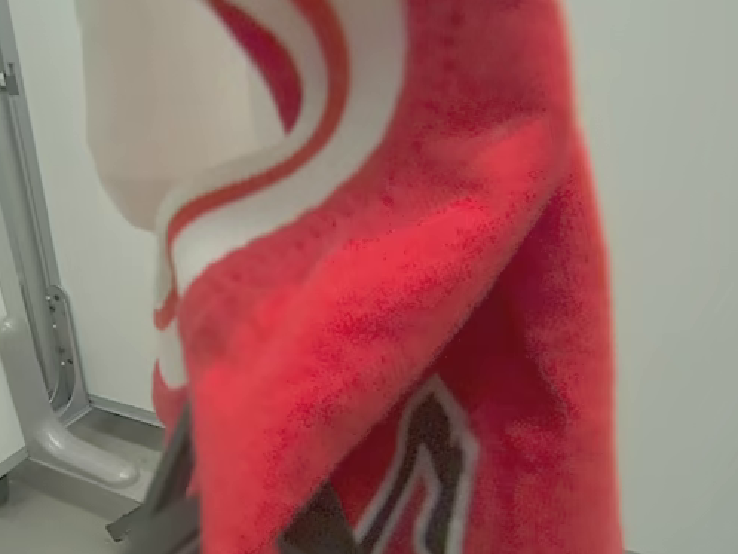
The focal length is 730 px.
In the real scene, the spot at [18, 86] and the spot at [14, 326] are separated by 9.8 in, point to point.
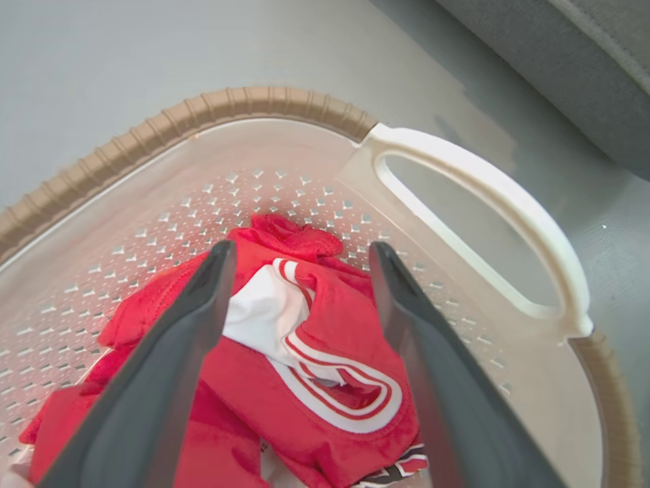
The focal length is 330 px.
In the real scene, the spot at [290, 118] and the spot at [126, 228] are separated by 3.3 in, point to point.
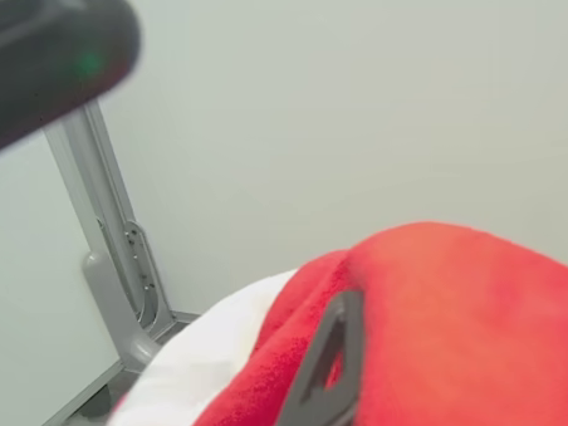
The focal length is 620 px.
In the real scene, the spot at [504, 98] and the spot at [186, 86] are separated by 14.7 in, point to point.
